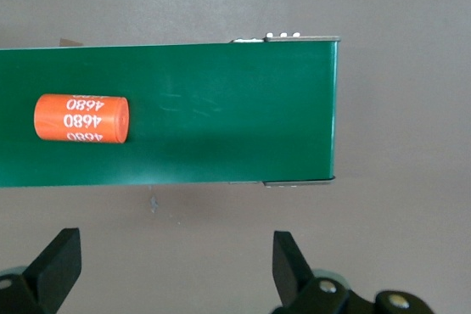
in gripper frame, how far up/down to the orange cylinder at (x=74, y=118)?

1.7 in up

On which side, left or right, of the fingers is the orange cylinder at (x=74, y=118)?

left

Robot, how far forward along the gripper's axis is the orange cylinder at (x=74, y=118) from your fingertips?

~6.2 in

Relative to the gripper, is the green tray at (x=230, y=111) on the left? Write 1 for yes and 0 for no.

0

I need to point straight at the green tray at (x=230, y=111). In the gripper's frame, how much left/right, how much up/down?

1.7 in right, then 1.8 in up

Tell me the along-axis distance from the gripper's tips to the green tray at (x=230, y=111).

~7.5 in

